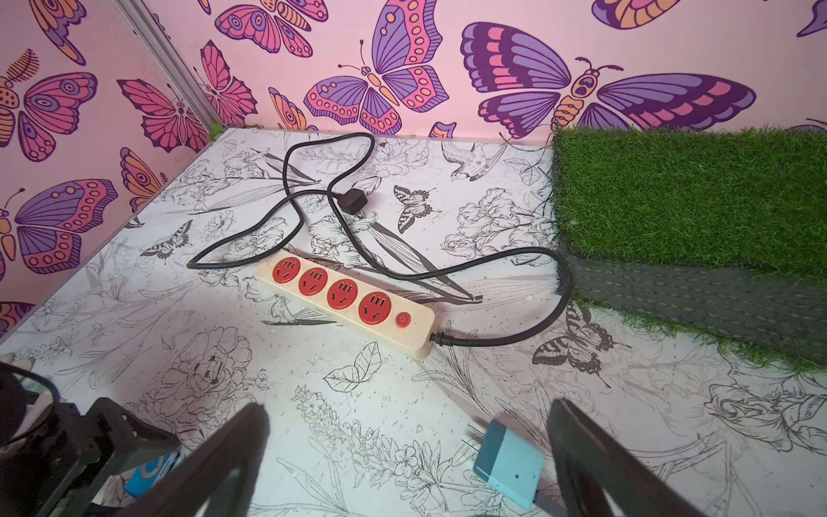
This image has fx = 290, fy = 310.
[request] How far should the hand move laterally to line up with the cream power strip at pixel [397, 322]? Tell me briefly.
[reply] Around 1.1 cm to the left.
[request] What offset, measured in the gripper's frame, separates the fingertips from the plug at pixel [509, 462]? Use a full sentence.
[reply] I'd say 8.0 cm to the right, 15.0 cm down and 7.4 cm forward.
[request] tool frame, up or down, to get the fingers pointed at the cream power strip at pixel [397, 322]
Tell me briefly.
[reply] Move down.
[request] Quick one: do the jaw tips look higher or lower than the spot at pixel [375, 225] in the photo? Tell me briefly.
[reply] In the photo, the jaw tips appear lower than the spot at pixel [375, 225].
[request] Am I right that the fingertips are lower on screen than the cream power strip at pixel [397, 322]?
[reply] Yes.
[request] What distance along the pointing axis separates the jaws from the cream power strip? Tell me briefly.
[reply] Around 18.0 cm to go.
